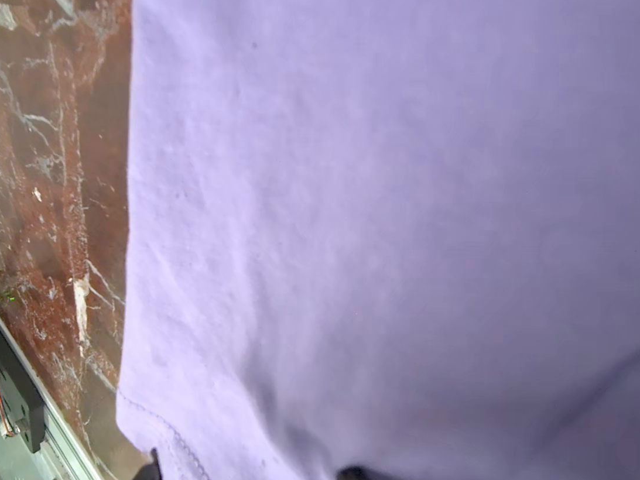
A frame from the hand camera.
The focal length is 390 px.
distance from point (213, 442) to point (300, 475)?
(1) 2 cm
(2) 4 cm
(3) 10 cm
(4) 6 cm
(2) 4 cm
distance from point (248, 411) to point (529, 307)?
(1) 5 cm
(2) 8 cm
(2) 8 cm
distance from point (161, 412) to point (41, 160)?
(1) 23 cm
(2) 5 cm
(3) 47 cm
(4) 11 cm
(4) 11 cm
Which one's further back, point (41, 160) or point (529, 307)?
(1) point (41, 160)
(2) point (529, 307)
(1) point (41, 160)
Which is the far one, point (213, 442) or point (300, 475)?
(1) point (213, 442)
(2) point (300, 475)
(1) point (213, 442)
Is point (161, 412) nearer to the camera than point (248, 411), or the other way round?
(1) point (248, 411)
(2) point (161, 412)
(1) point (248, 411)
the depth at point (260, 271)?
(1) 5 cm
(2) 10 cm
(2) 10 cm
